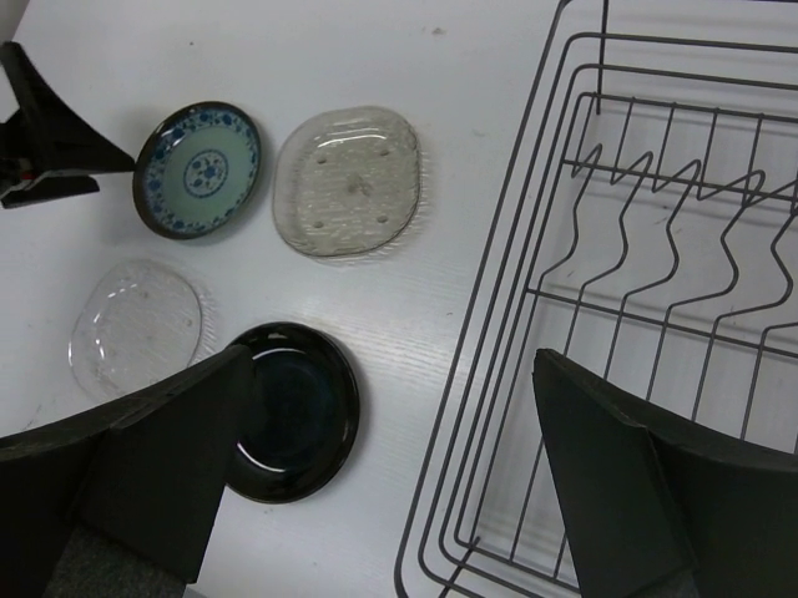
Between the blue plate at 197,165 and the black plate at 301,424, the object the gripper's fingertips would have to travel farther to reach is the blue plate.
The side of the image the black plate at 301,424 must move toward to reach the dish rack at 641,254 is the right.
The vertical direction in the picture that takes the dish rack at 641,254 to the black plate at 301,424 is down.
